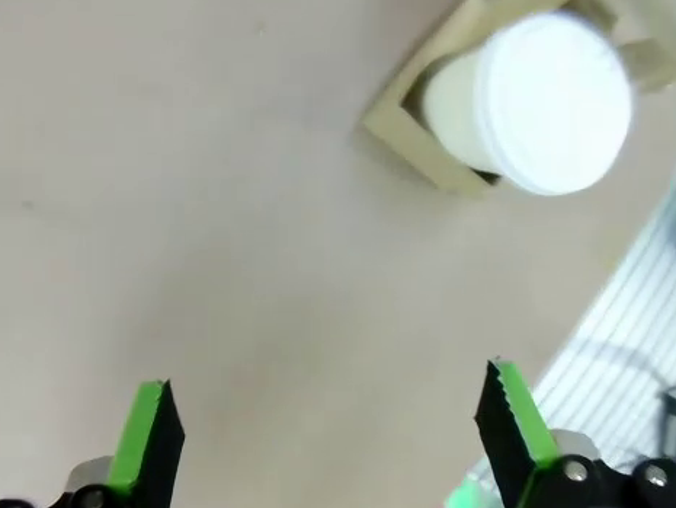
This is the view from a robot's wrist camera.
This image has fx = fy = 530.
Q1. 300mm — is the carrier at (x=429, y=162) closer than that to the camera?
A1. nope

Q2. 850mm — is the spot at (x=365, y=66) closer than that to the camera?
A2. yep

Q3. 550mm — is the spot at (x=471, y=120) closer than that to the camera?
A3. yep

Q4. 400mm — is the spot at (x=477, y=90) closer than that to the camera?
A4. yep

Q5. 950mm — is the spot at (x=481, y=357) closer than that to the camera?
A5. yep

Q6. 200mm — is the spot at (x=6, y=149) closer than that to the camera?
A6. nope

